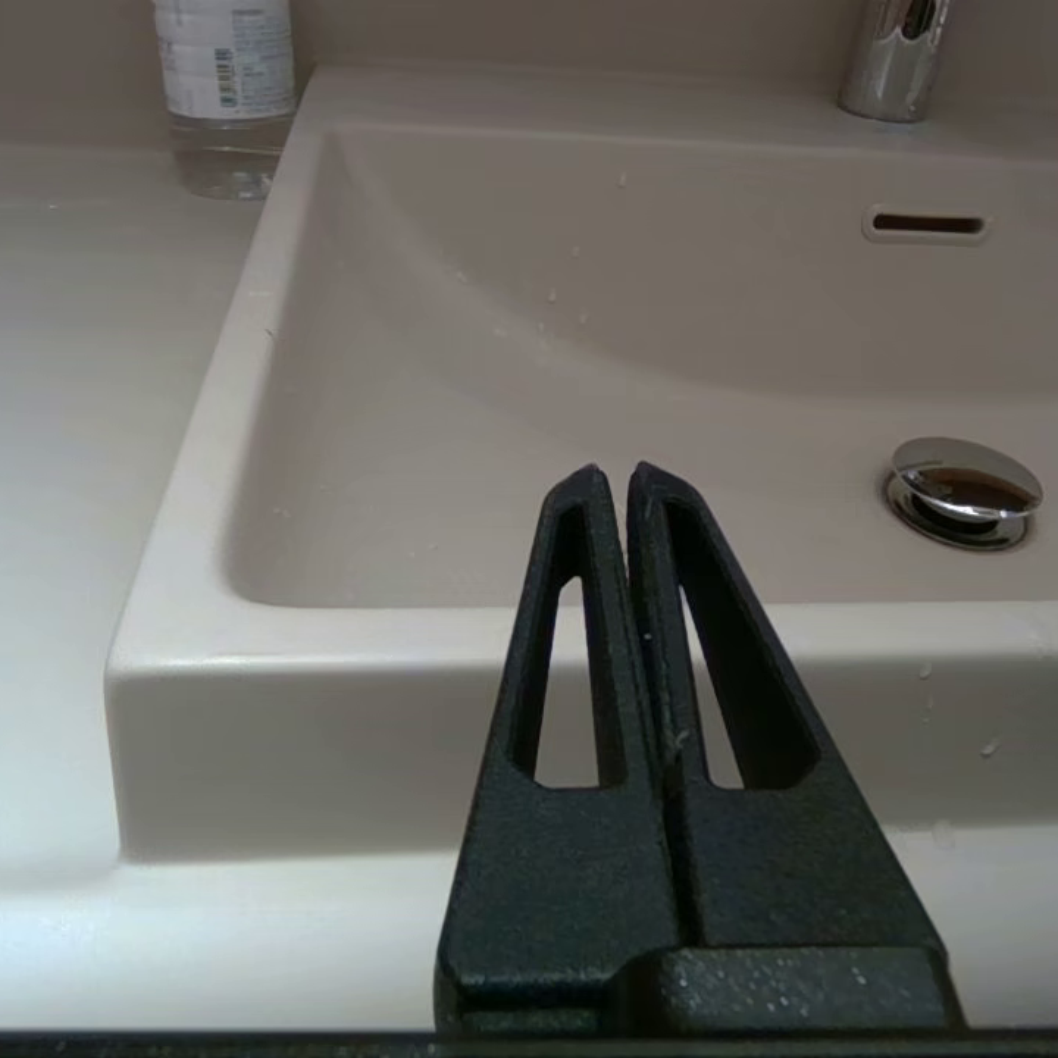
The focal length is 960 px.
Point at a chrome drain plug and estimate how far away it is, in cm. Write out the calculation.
Position in the image: (960, 490)
Endpoints: (891, 473), (1030, 514)
Span in pixels = sqrt((1030 - 891)**2 + (514 - 473)**2) = 145 px
Actual span ~ 6.3 cm
Depth = focal length * actual span / span in pixels = 960 * 6.3 / 145 = 41.7 cm
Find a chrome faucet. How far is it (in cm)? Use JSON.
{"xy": [888, 60], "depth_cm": 50.8}
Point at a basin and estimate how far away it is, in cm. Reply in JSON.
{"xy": [581, 269], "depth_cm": 48.0}
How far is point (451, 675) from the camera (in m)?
0.179
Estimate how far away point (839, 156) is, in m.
0.473
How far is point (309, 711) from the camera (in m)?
0.181
